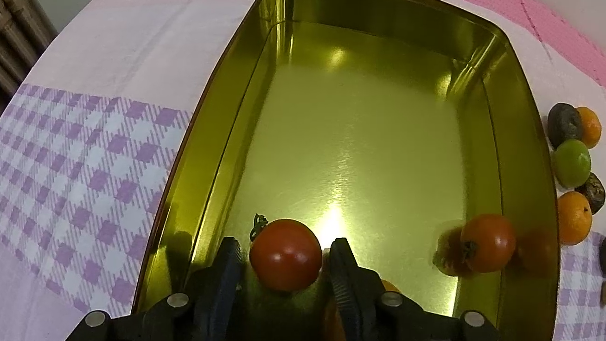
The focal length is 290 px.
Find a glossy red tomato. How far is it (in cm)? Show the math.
Pixel: (285, 254)
Endpoints: (249, 255), (322, 255)
Apparent size = 322 - 249 = 73 px
Physical size: about 3.0 cm
Depth = focal length * physical size / apparent size = 290 * 3.0 / 73 = 11.9 cm
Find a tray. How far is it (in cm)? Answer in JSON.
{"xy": [375, 115], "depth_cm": 16.8}
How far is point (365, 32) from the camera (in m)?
0.20
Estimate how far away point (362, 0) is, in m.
0.17
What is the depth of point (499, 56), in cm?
15.3
